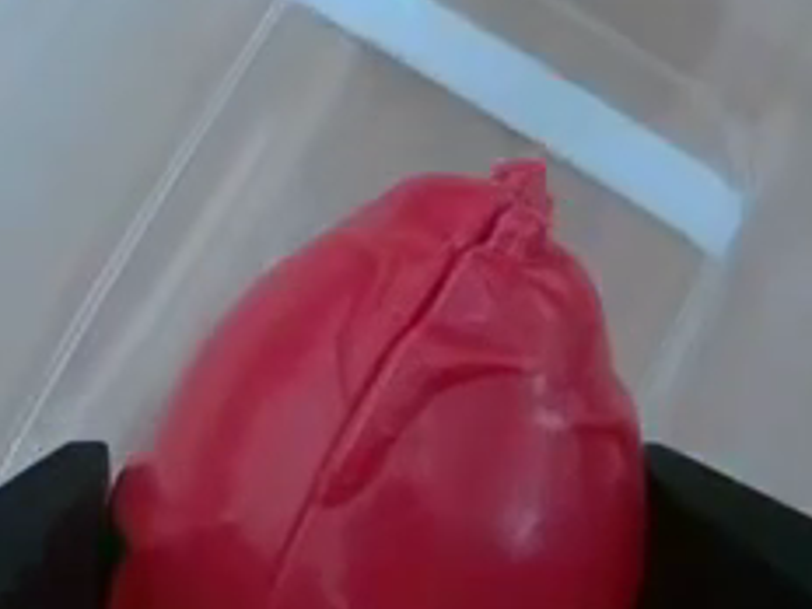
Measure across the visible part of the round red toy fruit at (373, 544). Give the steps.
True size ≈ 4.2 cm
Edges: (124, 544), (642, 544)
Apparent size = 642 - 124 = 518 px
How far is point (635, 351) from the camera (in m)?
0.177
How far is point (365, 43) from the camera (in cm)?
18.0
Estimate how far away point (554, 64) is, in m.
0.183
